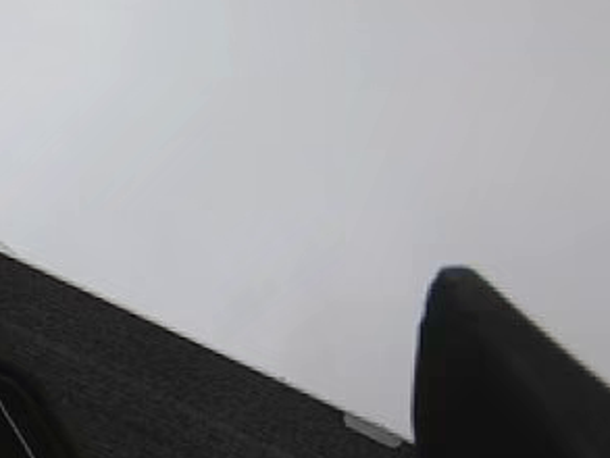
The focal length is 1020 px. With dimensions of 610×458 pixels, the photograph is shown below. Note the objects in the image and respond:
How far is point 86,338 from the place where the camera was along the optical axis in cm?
98.7

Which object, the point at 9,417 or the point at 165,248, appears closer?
the point at 165,248

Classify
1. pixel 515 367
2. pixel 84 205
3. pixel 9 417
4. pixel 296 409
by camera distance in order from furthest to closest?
pixel 296 409, pixel 9 417, pixel 84 205, pixel 515 367

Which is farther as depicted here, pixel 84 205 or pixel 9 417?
pixel 9 417

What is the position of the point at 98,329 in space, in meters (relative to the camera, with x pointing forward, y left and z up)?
(0.990, 0.200, -0.098)

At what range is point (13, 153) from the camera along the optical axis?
29.1 centimetres

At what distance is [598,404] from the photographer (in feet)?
0.303

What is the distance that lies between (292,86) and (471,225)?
0.219 ft

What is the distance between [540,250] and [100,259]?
0.128 metres

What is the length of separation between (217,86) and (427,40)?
0.216ft

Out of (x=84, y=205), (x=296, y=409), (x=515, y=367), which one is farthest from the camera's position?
(x=296, y=409)

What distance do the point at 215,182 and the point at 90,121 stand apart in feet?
0.134

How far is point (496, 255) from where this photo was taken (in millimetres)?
306

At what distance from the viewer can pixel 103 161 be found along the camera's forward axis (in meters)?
0.294

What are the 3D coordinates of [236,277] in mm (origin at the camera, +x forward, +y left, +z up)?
(295, 20, -14)

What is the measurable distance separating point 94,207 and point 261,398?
0.729 metres

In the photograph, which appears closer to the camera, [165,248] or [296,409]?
[165,248]

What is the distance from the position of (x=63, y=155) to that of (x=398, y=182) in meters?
0.099

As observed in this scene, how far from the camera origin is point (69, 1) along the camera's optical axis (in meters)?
0.299

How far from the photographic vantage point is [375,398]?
0.296m

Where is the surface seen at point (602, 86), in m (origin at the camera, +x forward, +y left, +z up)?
(0.317, -0.090, 0.044)

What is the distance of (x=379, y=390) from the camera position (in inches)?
11.66

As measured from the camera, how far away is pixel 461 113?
0.310 metres
